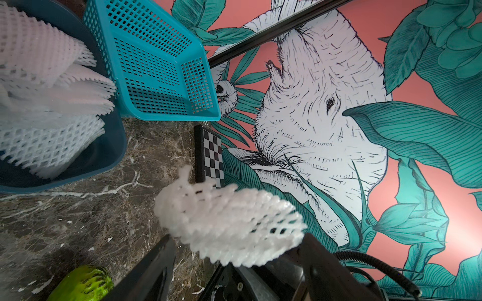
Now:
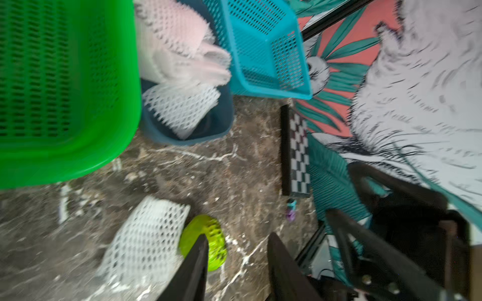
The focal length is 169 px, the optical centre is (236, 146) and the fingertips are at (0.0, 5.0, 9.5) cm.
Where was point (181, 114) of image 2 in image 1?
[44, 149]
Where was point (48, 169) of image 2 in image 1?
out of view
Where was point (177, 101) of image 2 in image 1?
[35, 134]
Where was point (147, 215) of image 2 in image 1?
out of view
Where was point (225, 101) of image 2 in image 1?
[115, 129]
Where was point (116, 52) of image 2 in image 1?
out of view
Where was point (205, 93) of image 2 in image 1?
[81, 123]
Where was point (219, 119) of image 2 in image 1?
[110, 148]
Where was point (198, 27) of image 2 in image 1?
[62, 50]
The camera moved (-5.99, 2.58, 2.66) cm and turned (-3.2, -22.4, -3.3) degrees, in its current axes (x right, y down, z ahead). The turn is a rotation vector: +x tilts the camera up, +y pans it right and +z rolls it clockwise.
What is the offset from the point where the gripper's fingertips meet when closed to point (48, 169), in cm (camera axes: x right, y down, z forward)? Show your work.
In image 1: out of view, so can't triangulate
Depth ≈ 12.3 cm
Right of the camera = (x - centre x) * depth / focal length = (48 - 236) * 12.3 / 169 = -13.7 cm
Down from the camera = (y - centre y) * depth / focal length = (169 - 146) * 12.3 / 169 = 1.7 cm
From the fingertips = (right, down, depth) - fingertips = (-13.7, 1.7, 12.3) - (0.0, 5.0, 9.5) = (-13.7, -3.3, 2.8) cm
Is that point where the fingertips would close? no
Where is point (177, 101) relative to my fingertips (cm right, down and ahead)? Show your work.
In image 1: (35, 134)
Lens distortion: small
Without the rotation = (35, 134) rotated by (3.2, 22.4, 3.3) degrees = (148, 122)
Parallax in x = 148 - 177 = -29 px
Pixels from centre = 148 - 236 = -88 px
Depth = (focal length * move right - pixels from centre * move ahead) / parallax = (169 * (-5.99) - (-88) * 2.66) / (-29) = (-1012.31 - (-234.08)) / (-29) = -778.23 / (-29) = 26.8 cm
Right of the camera ≈ -9.5 cm
Down from the camera ≈ -6.6 cm
From the fingertips = (right, down, depth) - fingertips = (-9.5, -6.6, 26.8) - (0.0, 5.0, 9.5) = (-9.5, -11.6, 17.3) cm
Is that point where the fingertips would close? no
